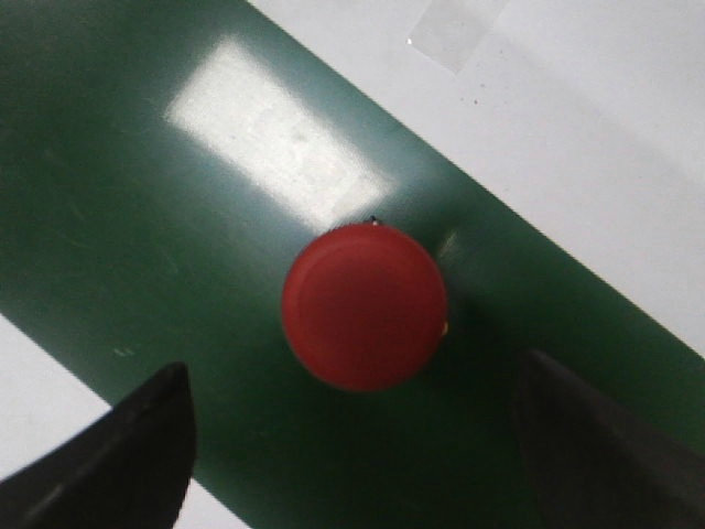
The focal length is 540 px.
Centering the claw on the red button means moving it 0.1 cm right and 1.1 cm up.
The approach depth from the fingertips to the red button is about 2.6 cm.
